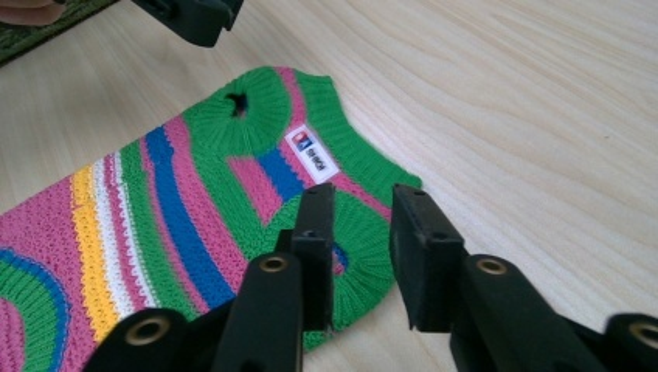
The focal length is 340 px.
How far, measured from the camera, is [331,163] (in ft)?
0.615

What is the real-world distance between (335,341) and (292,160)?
0.318 ft

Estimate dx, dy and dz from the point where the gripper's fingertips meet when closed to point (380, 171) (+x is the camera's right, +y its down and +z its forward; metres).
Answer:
(0.019, -0.014, 0.068)

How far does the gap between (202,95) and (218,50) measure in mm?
43

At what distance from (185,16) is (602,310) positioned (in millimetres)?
221

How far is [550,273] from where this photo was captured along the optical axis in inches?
5.83

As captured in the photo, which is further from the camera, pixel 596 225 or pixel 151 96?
pixel 151 96

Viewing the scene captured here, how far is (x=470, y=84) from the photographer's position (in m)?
0.199

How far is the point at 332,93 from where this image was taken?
0.682 feet

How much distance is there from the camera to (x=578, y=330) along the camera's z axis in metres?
0.061

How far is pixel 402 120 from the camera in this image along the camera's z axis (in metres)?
0.196

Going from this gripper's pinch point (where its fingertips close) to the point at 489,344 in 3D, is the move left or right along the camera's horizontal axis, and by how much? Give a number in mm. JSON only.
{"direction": "right", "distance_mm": 18}

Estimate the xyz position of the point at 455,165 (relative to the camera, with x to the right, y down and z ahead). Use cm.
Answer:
(6.7, -1.1, 17.8)

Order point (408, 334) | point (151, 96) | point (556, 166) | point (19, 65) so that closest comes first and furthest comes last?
point (408, 334), point (556, 166), point (151, 96), point (19, 65)

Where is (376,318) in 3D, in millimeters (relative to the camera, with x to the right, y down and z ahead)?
(22, 60, 152)

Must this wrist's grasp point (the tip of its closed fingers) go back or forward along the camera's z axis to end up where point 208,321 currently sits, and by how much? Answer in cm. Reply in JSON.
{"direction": "back", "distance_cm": 4.7}

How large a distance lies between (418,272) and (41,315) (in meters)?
0.208

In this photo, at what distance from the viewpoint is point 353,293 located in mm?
155

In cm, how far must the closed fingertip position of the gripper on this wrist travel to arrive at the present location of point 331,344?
7.6

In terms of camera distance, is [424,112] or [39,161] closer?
[424,112]

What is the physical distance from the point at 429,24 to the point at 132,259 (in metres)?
0.234

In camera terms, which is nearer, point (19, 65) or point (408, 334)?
point (408, 334)

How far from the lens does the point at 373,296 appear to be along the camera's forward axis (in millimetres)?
154

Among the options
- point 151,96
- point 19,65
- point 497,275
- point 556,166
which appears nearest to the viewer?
point 497,275

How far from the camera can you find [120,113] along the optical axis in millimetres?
240

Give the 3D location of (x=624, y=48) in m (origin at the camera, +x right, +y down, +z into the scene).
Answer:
(0.169, -0.078, 0.192)

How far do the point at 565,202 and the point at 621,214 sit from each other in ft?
0.075
